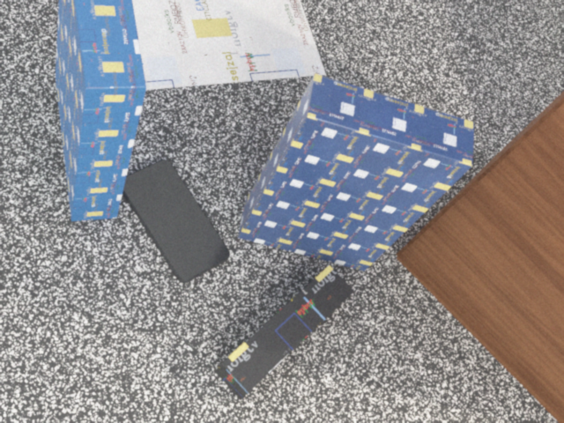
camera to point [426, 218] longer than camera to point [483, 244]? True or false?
true
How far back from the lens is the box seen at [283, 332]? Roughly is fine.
93 cm
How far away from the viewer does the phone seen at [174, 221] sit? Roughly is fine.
99 cm
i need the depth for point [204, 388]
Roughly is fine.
92 cm
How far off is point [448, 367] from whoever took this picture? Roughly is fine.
101 cm
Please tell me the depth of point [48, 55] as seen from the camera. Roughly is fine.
105 cm
